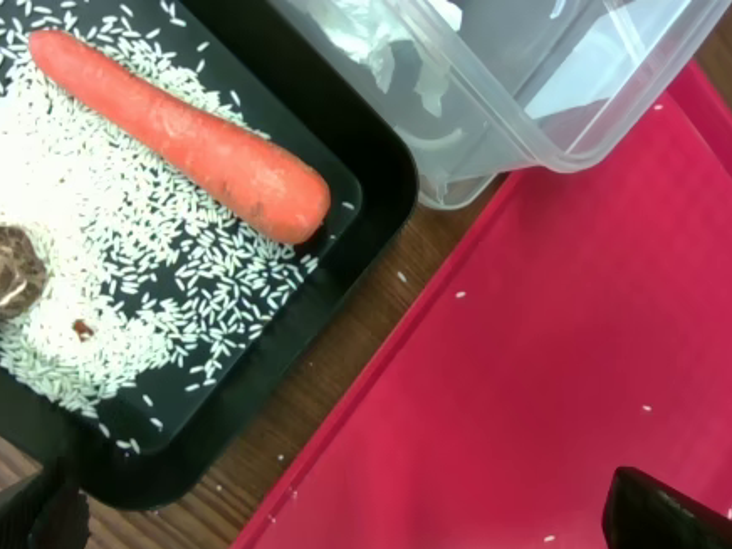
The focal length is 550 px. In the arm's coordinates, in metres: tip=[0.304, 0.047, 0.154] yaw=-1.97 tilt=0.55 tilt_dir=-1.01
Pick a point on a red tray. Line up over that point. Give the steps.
Red tray: pixel (643, 343)
Where the gripper would land: (224, 374)
Error right in the image ≈ 0.255 m
Error up in the image ≈ 0.009 m
Image right, in the arm's axes = (cos(yaw), sin(yaw)) = (cos(-1.97), sin(-1.97)) = (-0.389, -0.921)
Image up, in the arm's axes = (-sin(yaw), cos(yaw)) = (0.921, -0.389)
Move = error right × image right + error up × image up = 0.255 × (-0.389, -0.921) + 0.009 × (0.921, -0.389) = (-0.091, -0.238) m
New position = tip + move = (0.304, 0.047) + (-0.091, -0.238) = (0.213, -0.191) m
Distance to move = √((-0.091)² + (-0.238)²) = 0.255 m
Lined up already (within 0.02 m)? 0.255 ≥ 0.02, so no
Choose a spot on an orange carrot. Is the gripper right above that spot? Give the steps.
Orange carrot: pixel (249, 173)
Where the gripper would land: (224, 374)
Error right in the image ≈ 0.005 m
Error up in the image ≈ 0.085 m
Image right, in the arm's axes = (cos(yaw), sin(yaw)) = (cos(-1.97), sin(-1.97)) = (-0.389, -0.921)
Image up, in the arm's axes = (-sin(yaw), cos(yaw)) = (0.921, -0.389)
Move = error right × image right + error up × image up = 0.005 × (-0.389, -0.921) + 0.085 × (0.921, -0.389) = (0.076, -0.038) m
New position = tip + move = (0.304, 0.047) + (0.076, -0.038) = (0.380, 0.009) m
Distance to move = √(0.076² + (-0.038)²) = 0.085 m
Lined up (within 0.02 m)? 0.085 ≥ 0.02, so no
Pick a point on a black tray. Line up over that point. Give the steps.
Black tray: pixel (301, 103)
Where the gripper would land: (224, 374)
Error right in the image ≈ 0.033 m
Error up in the image ≈ 0.123 m
Image right, in the arm's axes = (cos(yaw), sin(yaw)) = (cos(-1.97), sin(-1.97)) = (-0.389, -0.921)
Image up, in the arm's axes = (-sin(yaw), cos(yaw)) = (0.921, -0.389)
Move = error right × image right + error up × image up = 0.033 × (-0.389, -0.921) + 0.123 × (0.921, -0.389) = (0.100, -0.078) m
New position = tip + move = (0.304, 0.047) + (0.100, -0.078) = (0.404, -0.031) m
Distance to move = √(0.100² + (-0.078)²) = 0.127 m
Lined up already (within 0.02 m)? 0.127 ≥ 0.02, so no
